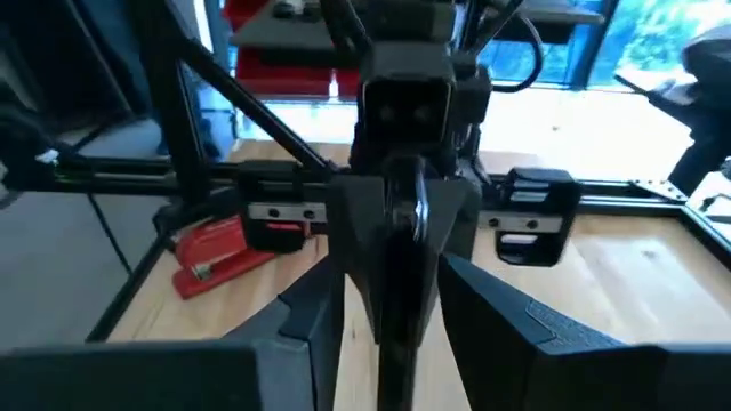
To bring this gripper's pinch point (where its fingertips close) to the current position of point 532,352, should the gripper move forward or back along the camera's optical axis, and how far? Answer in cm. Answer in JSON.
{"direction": "back", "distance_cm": 5.0}

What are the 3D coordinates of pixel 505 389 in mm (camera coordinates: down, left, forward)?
(34, -26, 68)

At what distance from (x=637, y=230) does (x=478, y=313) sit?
597mm

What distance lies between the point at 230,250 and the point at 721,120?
1279 mm

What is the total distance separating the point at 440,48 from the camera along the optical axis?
0.198 meters

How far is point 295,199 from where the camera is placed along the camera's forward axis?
21.0 centimetres

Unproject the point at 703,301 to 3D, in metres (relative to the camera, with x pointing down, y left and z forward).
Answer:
(0.114, -0.403, 0.434)

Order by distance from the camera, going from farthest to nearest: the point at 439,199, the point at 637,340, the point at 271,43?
the point at 271,43 > the point at 637,340 > the point at 439,199

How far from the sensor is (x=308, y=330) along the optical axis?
62 mm

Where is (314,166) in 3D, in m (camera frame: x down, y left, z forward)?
(-0.057, 0.071, 0.520)

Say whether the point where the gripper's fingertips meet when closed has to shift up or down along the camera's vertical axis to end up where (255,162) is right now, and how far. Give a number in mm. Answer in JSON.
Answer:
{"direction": "up", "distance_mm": 44}

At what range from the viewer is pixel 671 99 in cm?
109.0

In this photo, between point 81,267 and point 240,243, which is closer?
point 240,243

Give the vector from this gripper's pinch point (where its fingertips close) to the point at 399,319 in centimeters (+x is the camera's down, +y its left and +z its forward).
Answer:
(1.9, -0.1, 1.4)

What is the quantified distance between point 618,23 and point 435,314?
3.817 m

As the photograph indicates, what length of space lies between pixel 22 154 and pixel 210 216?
300 millimetres

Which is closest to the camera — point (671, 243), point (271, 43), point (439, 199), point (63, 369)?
point (63, 369)

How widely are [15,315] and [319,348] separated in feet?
5.841

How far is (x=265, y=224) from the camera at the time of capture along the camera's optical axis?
21.2 cm

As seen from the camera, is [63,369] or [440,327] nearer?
[63,369]

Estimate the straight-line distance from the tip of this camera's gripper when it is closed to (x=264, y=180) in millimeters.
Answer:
122

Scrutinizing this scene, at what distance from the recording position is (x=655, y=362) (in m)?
0.038

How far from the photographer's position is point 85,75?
217.8cm

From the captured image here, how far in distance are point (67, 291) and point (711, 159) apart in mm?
2162

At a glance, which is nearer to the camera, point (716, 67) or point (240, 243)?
point (240, 243)

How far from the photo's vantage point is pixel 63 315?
4.274 feet

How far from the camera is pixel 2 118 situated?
1.594 ft
